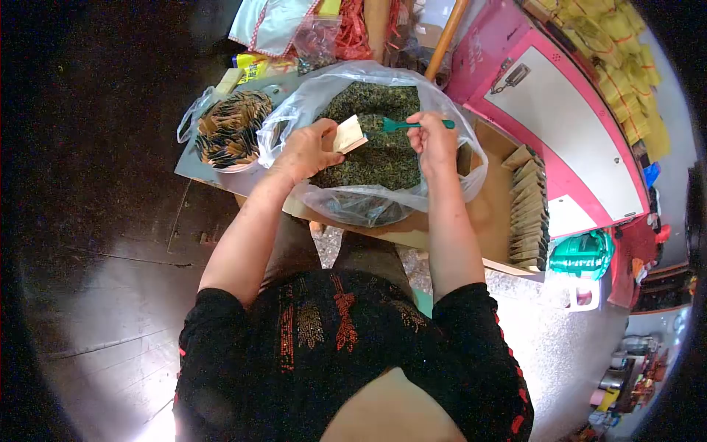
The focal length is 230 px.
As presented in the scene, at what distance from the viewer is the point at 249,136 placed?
1.077 feet

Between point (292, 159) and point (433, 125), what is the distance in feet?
0.669

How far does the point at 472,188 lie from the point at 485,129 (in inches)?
11.85

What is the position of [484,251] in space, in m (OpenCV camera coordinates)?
(0.363, 0.095, 0.583)

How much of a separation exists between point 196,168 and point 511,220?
2.651 ft

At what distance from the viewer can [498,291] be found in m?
1.091

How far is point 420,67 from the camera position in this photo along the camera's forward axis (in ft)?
2.365

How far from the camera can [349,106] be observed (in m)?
0.409

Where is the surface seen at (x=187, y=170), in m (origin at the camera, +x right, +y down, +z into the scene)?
(-0.400, -0.113, 0.403)

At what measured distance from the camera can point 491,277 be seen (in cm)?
110.1

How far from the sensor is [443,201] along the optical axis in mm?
315

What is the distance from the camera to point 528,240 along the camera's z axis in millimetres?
438

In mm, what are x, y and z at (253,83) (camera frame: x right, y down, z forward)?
(-277, -352, 466)

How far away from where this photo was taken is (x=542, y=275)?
0.496m

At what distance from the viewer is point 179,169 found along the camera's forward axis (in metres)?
0.400

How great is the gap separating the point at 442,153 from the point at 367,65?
0.783 ft

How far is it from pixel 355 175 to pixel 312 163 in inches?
3.55

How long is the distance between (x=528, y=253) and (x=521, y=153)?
0.889 ft
